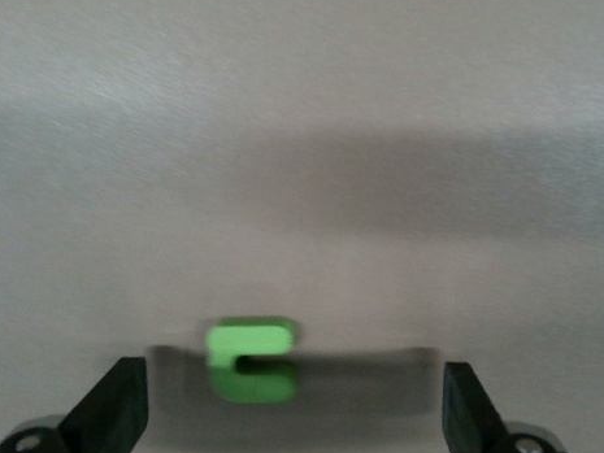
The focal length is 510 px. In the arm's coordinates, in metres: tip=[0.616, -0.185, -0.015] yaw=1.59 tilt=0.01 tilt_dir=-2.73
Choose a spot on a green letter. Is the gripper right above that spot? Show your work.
Green letter: at (252, 339)
Going straight down, the gripper lands at: (296, 385)
Offset right in the image: about -0.011 m
Offset up in the image: about 0.022 m
Image right, in the arm's axes = (cos(yaw), sin(yaw)) = (cos(1.59), sin(1.59)) = (-0.019, 1.000)
Image up, in the arm's axes = (-sin(yaw), cos(yaw)) = (-1.000, -0.019)
Move = offset right * image right + offset up * image up = -0.011 * (-0.019, 1.000) + 0.022 * (-1.000, -0.019) = (-0.022, -0.011) m
New position = tip + move = (0.616, -0.185) + (-0.022, -0.011) = (0.594, -0.196) m
Length of the move = sqrt((-0.022)^2 + (-0.011)^2) = 0.025 m
Lined up (within 0.02 m)? 0.025 >= 0.02, so no
